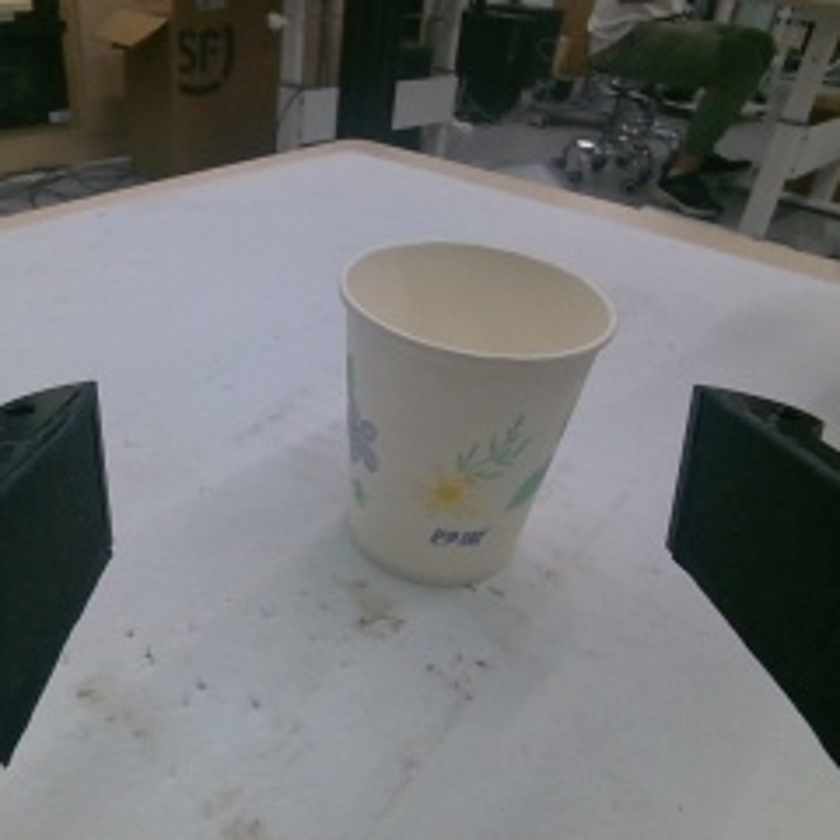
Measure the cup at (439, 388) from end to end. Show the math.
Real span ≈ 9.8 cm
Edge pixels: (364, 555), (502, 252)
Span in the image = √((502 − 364)² + (555 − 252)²) = 333 px
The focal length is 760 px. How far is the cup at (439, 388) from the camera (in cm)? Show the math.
Distance from the camera = focal length × real span ÷ span in the image = 760 × 9.8 ÷ 333 = 22.4 cm
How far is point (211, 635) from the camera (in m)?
0.200
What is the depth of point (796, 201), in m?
2.829
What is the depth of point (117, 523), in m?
0.234
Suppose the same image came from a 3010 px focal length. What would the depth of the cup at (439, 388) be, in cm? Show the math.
Distance from the camera = focal length × real span ÷ span in the image = 3010 × 9.8 ÷ 333 = 88.6 cm
